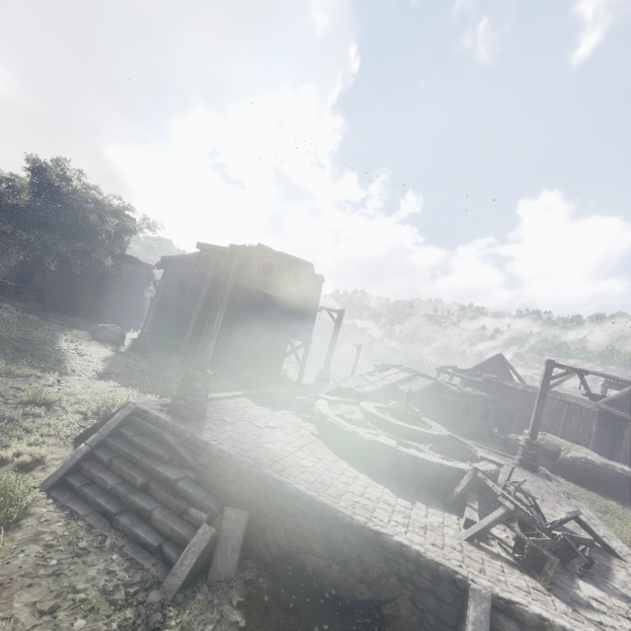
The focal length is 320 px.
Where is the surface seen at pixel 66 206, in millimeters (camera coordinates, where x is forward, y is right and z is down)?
(23438, -18494, -8093)

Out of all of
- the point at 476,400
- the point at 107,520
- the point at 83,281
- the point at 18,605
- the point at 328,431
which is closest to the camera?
the point at 18,605

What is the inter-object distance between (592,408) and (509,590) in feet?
100

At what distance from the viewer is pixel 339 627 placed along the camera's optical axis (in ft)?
17.3

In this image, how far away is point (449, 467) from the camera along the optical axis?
8078 mm

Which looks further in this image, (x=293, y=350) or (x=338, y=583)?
(x=293, y=350)

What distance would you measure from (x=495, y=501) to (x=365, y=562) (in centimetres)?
531

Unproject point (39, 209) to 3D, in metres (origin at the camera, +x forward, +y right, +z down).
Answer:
(21.31, -18.62, -7.16)

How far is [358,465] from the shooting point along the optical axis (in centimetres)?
842

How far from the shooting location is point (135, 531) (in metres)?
5.77

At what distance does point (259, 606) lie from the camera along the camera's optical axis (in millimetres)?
5223

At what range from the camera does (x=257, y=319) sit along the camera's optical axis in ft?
80.7

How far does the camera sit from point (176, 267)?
2411 centimetres

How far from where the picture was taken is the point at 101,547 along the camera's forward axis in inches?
216

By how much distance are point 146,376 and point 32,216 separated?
53.1 feet

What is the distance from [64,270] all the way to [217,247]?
23122 millimetres

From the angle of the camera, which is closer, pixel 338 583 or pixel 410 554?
pixel 410 554

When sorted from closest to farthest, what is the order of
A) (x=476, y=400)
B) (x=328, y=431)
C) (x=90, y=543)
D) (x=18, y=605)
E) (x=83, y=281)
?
1. (x=18, y=605)
2. (x=90, y=543)
3. (x=328, y=431)
4. (x=476, y=400)
5. (x=83, y=281)

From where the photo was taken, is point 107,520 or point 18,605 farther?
point 107,520

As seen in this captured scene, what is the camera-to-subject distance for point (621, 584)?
6188 millimetres

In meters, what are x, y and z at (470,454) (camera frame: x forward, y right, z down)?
(11.05, 5.44, 4.85)

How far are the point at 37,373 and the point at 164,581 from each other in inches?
456

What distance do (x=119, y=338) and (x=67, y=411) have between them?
12.3 metres
